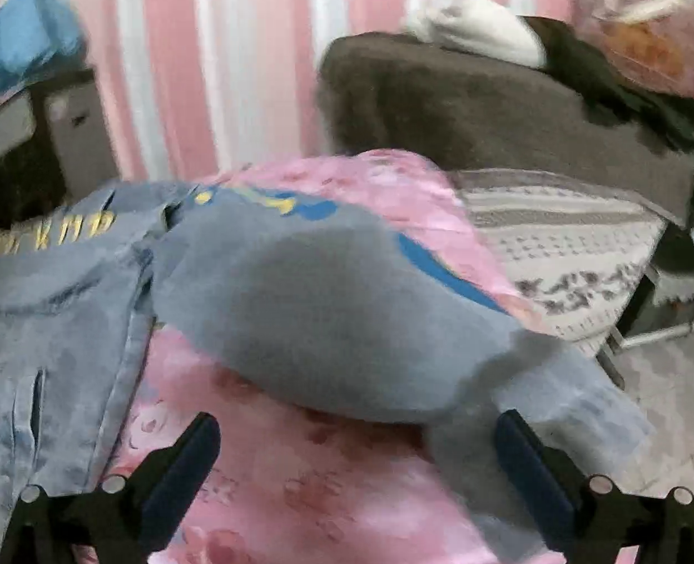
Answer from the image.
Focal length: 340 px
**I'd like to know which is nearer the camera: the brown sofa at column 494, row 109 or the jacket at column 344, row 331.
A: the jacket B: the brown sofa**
A

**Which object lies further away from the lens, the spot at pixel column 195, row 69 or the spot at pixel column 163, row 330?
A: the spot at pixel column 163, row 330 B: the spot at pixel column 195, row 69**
B

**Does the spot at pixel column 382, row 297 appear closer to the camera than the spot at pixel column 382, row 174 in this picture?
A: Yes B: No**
A

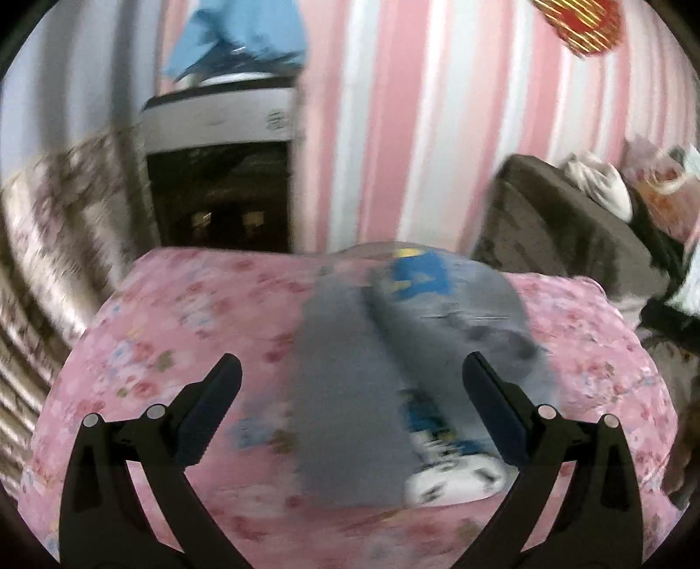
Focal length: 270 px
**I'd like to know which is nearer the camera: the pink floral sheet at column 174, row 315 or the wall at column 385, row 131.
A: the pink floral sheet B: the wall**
A

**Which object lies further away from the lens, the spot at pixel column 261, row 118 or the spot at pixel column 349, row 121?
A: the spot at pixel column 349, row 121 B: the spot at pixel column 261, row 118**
A

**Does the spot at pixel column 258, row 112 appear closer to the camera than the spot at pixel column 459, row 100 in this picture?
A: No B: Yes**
B

